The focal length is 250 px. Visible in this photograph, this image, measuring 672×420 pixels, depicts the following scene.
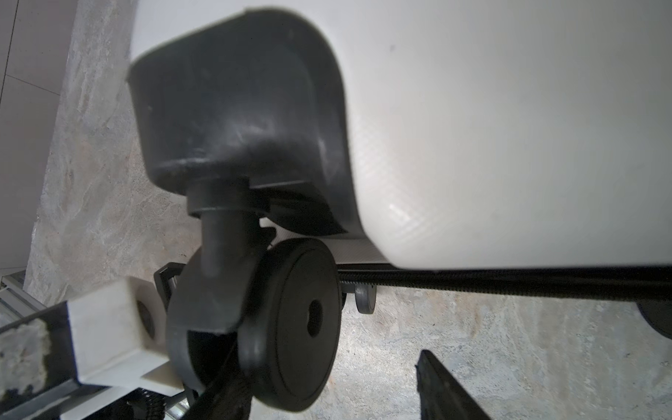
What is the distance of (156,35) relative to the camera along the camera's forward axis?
0.069 metres

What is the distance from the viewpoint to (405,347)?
25.5 cm

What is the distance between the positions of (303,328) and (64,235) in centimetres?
58.2

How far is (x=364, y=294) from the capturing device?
0.247m

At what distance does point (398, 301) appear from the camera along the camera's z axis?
0.853 ft

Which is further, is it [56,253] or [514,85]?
[56,253]

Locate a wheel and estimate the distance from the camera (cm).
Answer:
(295, 329), 8.4 cm

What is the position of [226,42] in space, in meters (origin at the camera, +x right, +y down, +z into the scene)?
(-0.027, -0.038, 0.062)

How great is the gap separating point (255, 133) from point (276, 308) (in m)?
0.049

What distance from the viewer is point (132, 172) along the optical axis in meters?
0.385

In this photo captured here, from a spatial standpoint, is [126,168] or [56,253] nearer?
[126,168]

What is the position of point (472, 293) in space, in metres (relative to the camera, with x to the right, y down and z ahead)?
(0.132, 0.076, 0.241)

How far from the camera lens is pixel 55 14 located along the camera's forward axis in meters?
0.469

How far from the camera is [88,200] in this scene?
1.355ft

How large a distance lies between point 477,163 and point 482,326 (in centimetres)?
24.5

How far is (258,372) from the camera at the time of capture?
0.237 feet

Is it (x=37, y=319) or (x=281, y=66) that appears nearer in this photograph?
(x=281, y=66)

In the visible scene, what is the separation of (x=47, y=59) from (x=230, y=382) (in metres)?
0.722
